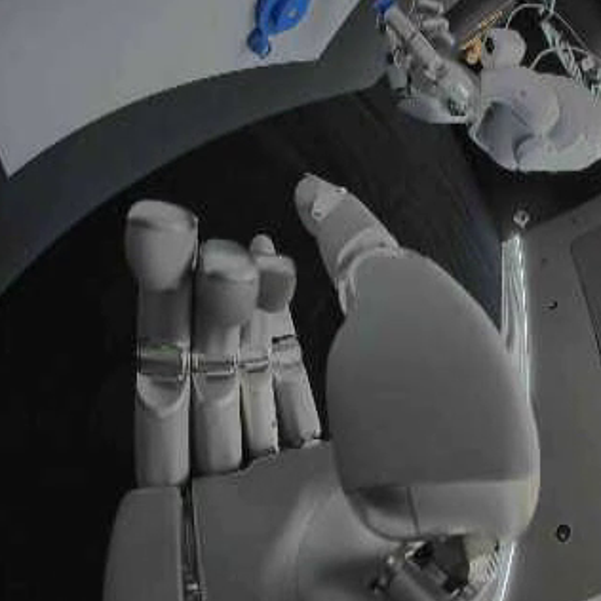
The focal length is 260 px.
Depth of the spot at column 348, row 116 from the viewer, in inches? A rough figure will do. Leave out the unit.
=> 42
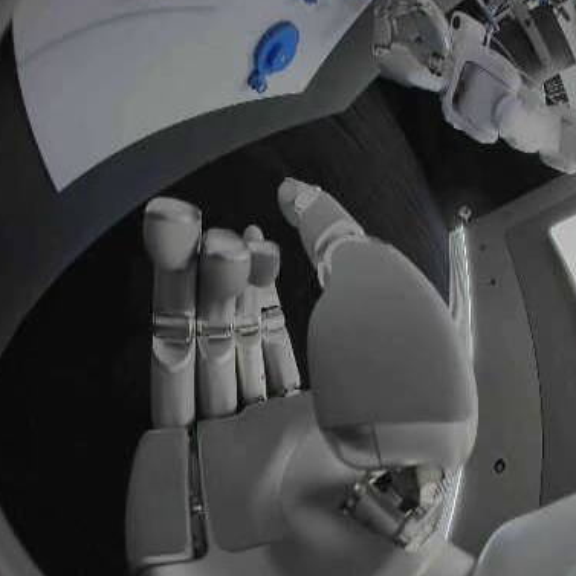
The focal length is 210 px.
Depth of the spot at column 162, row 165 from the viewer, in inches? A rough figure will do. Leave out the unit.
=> 9
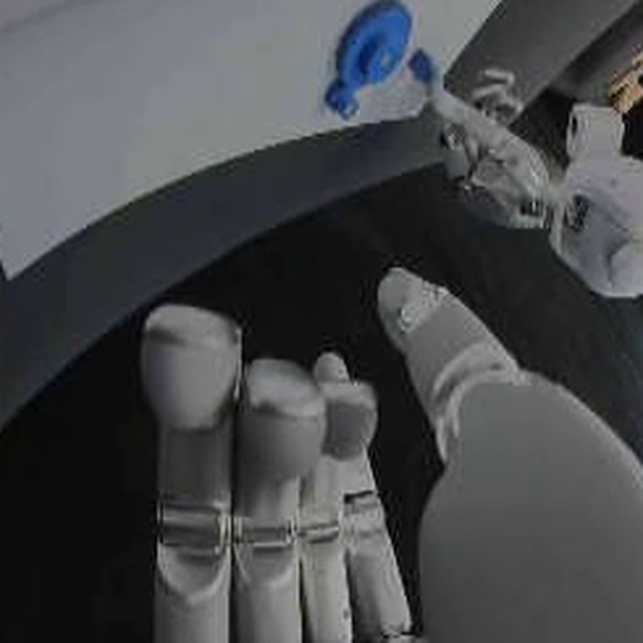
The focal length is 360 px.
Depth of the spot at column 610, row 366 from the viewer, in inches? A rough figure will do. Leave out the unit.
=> 54
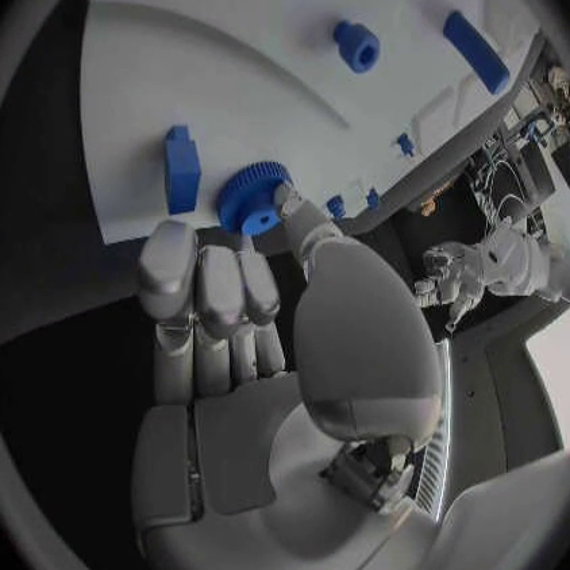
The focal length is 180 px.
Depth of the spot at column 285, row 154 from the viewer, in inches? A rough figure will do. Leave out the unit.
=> 4
